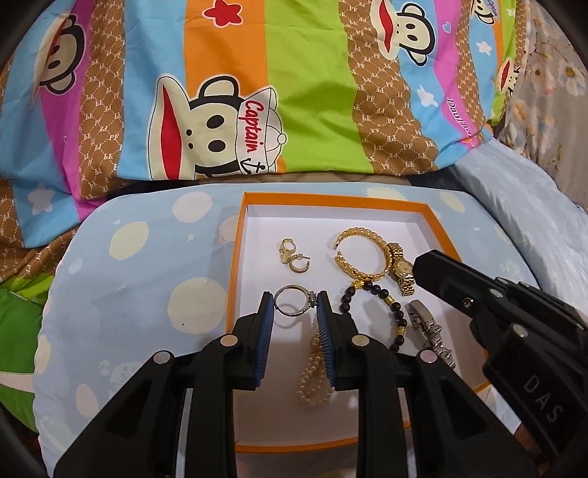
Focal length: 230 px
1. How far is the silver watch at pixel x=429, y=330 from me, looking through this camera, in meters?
Approximately 0.144 meters.
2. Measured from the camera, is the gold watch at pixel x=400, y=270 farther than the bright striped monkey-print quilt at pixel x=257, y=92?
Nope
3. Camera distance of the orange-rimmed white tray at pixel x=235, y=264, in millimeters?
It's 157 millimeters away.
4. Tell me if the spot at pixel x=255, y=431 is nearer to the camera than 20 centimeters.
Yep
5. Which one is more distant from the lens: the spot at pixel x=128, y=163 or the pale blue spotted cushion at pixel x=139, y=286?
The spot at pixel x=128, y=163 sits farther back.
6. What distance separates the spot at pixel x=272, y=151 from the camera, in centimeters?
The spot at pixel x=272, y=151 sits about 32.7 centimeters away.
